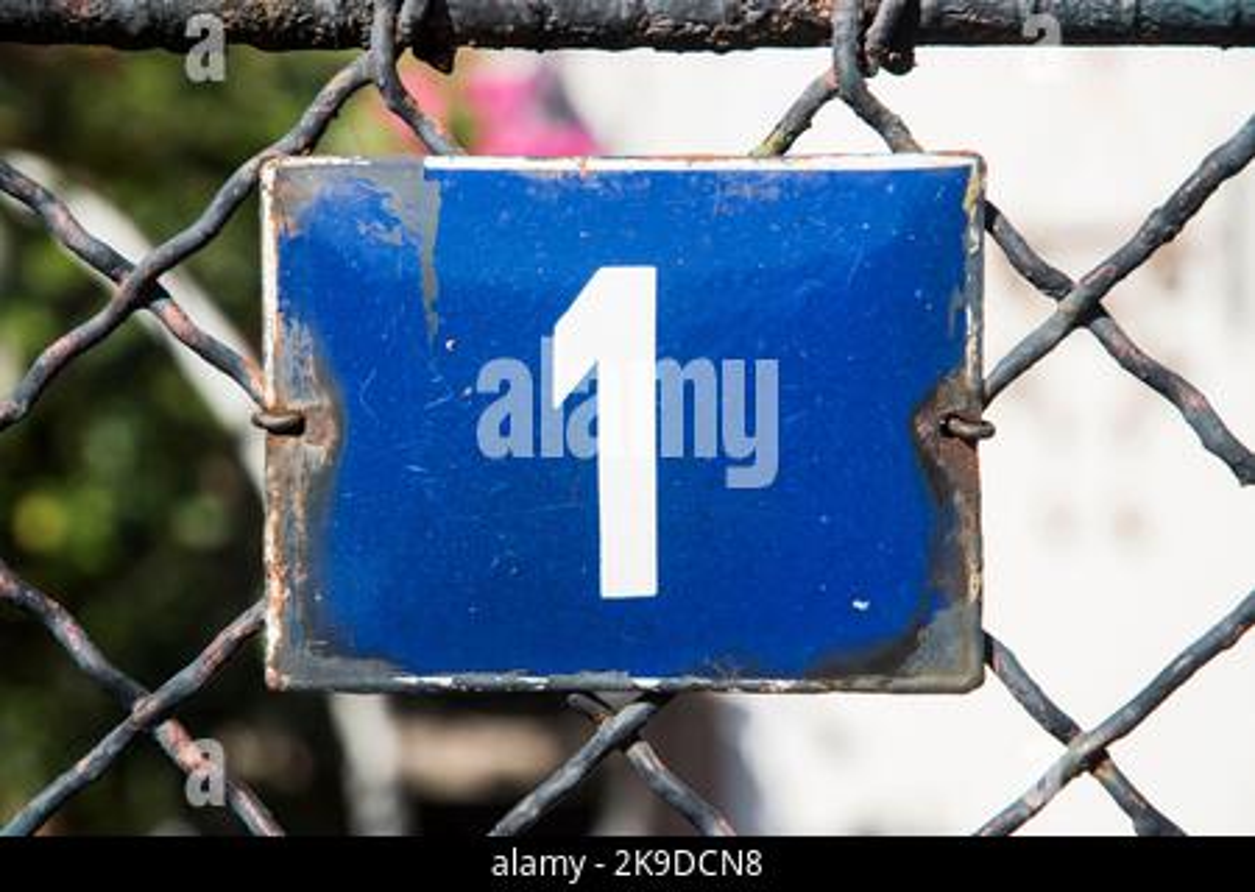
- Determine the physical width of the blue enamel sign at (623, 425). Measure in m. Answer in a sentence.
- My estimate is 0.123 m.
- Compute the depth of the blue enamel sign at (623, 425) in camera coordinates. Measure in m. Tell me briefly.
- 0.510 m from the camera.
